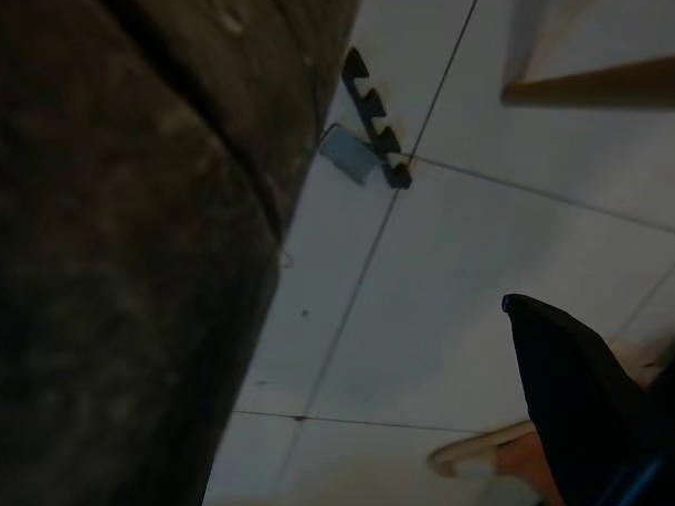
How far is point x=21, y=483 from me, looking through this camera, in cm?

7.9 centimeters

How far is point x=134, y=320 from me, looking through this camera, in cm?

9.1 centimeters

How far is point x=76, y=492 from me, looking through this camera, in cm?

8.5 centimeters

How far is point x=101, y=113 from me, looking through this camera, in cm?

6.1 centimeters

